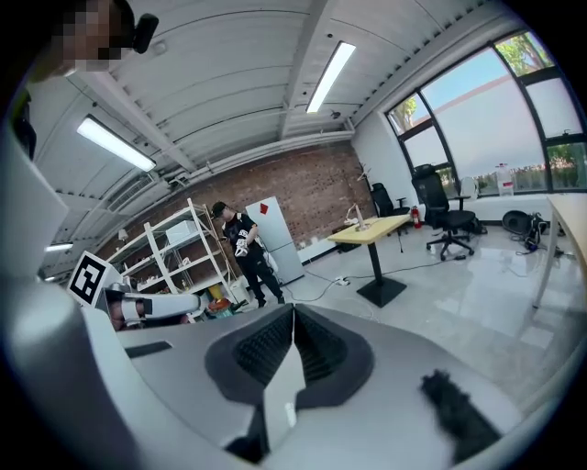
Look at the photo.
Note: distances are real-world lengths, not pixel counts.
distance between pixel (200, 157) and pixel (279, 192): 1.8 meters
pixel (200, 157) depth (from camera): 2.2 meters
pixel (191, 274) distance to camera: 2.4 meters
